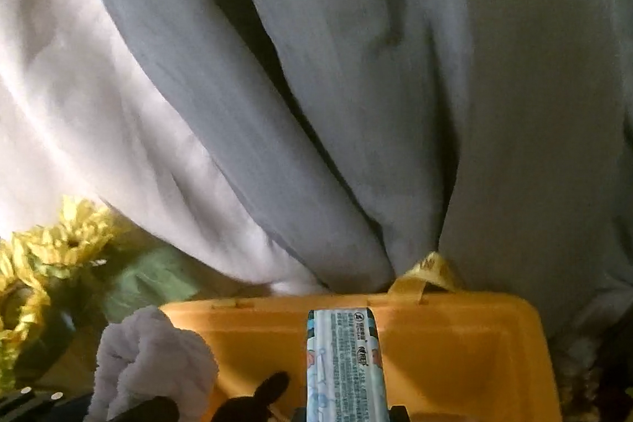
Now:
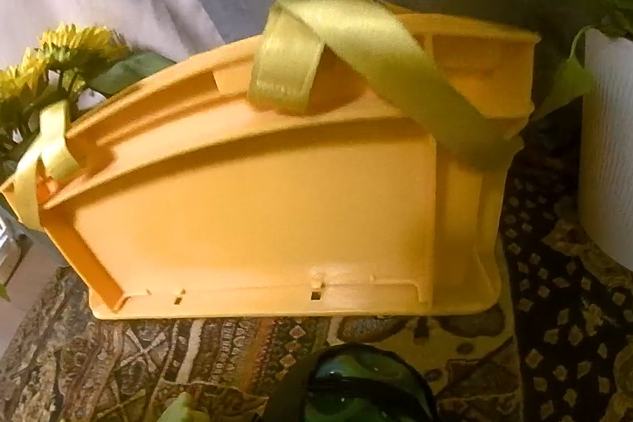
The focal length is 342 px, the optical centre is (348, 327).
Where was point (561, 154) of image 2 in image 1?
[601, 395]
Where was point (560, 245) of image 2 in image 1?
out of view
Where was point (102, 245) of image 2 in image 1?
out of view
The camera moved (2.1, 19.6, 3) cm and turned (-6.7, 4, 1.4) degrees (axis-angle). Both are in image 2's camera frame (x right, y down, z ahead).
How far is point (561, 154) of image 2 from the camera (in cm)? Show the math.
Same point in image 1: (601, 395)
Lens distortion: too large to triangulate
Estimated depth ≈ 25.2 cm
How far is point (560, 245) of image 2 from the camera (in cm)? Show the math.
Same point in image 1: out of view, so can't triangulate
Estimated depth ≈ 20.3 cm
